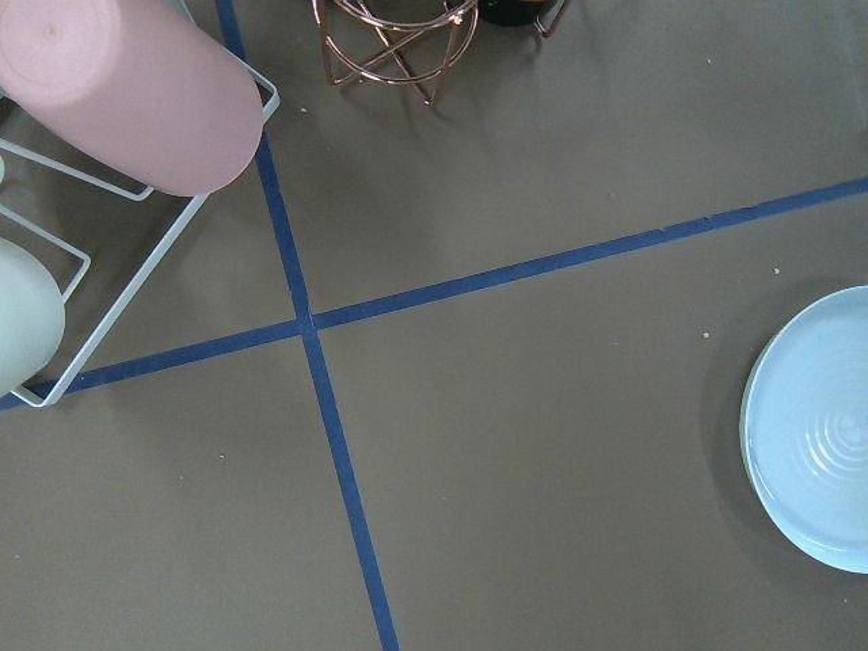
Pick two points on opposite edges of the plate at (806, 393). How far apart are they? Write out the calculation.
Physical size ~ 15.3 cm
Opposite edges: (804, 311), (804, 549)
Apparent size = 549 - 311 = 238 px
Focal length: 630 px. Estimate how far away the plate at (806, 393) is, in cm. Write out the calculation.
Distance = focal length * physical size / apparent size = 630 * 15.3 / 238 = 40.5 cm
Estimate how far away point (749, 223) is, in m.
0.410
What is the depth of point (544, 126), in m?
0.393
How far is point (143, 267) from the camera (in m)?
0.360
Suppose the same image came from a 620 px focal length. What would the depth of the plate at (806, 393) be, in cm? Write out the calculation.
Distance = focal length * physical size / apparent size = 620 * 15.3 / 238 = 39.9 cm
